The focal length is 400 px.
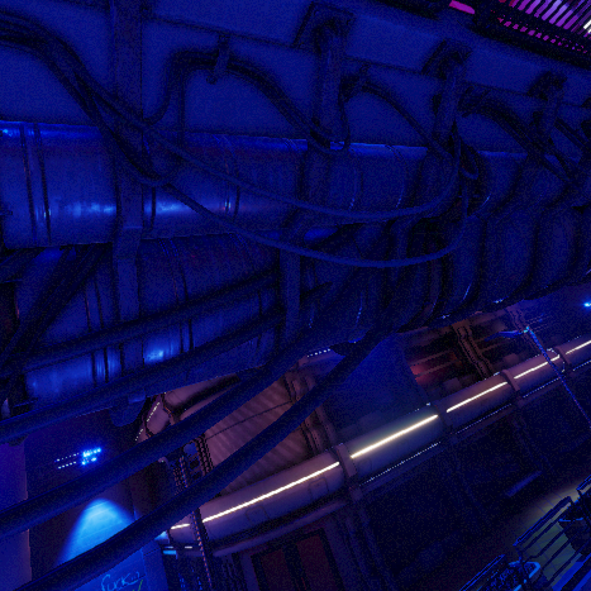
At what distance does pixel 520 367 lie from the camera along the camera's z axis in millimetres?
20546

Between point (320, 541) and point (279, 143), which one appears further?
point (320, 541)

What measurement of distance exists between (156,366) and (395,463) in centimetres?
1423

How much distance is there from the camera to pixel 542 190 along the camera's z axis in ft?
19.1

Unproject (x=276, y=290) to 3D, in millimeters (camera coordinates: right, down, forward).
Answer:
(-195, -69, 4104)

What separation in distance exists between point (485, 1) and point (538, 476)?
1885 cm

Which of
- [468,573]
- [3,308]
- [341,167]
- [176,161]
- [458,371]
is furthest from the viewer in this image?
[458,371]

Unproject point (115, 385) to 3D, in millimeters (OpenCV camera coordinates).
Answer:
(-1342, 654, 3075)

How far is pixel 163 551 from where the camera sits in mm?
22464

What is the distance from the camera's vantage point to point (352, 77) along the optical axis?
3685 millimetres

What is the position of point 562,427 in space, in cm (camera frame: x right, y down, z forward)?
(1357, 657, 2154)

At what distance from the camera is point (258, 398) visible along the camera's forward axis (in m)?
15.4

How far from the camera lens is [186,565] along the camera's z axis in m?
22.5

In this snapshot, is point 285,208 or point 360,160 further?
point 360,160

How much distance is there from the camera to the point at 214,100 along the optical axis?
3335 millimetres

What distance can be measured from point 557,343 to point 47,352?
27.4 metres

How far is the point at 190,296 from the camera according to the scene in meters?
3.64

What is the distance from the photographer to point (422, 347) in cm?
2001

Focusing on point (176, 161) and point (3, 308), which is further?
point (3, 308)

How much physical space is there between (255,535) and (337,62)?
1444 centimetres

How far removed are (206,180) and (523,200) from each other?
4.39 m

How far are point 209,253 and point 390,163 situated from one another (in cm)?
207

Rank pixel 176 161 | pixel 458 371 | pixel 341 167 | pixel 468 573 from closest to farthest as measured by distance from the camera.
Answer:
pixel 176 161 → pixel 341 167 → pixel 468 573 → pixel 458 371
